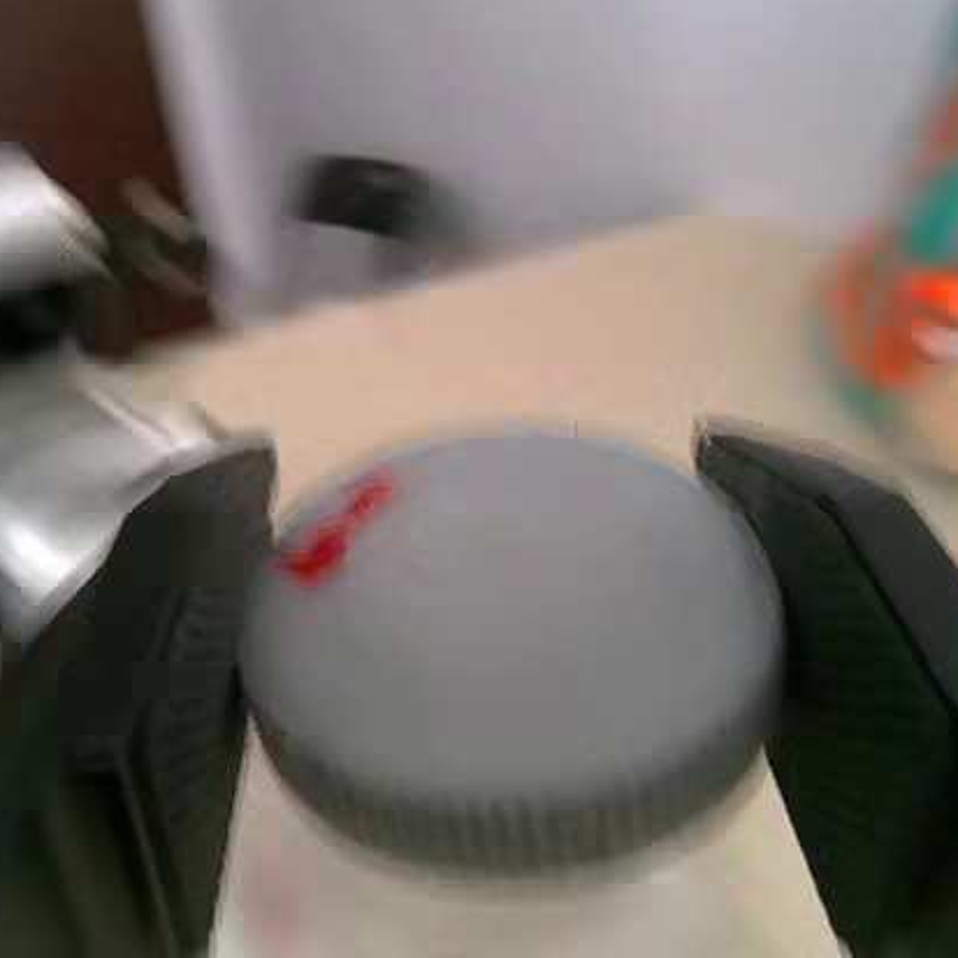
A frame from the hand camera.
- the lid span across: 4.5 cm
